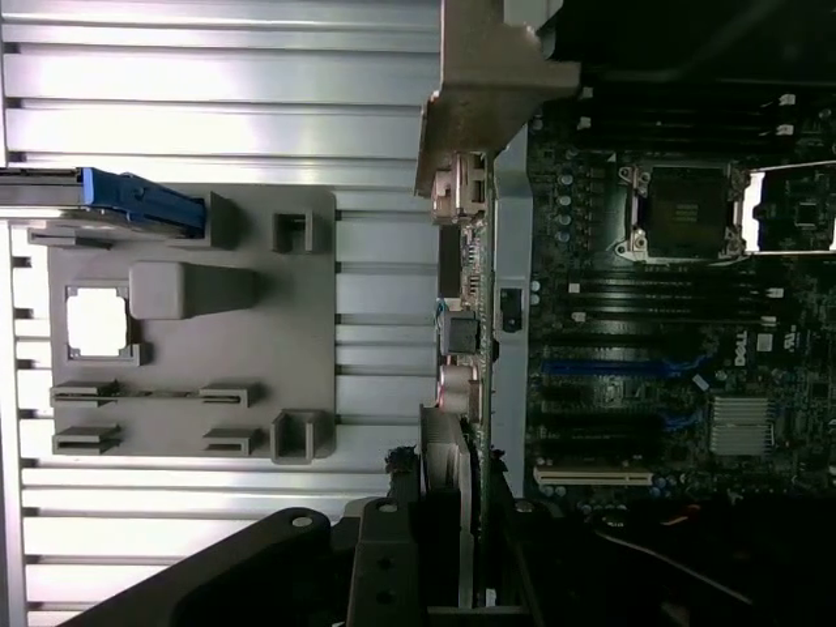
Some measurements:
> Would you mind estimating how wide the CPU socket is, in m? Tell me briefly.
Somewhere near 0.09 m.
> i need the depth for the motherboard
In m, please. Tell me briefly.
About 0.38 m from the camera.
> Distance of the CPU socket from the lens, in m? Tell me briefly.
The CPU socket sits about 0.38 m away.
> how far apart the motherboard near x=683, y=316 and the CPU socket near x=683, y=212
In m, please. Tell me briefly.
Looks like 0.08 m.
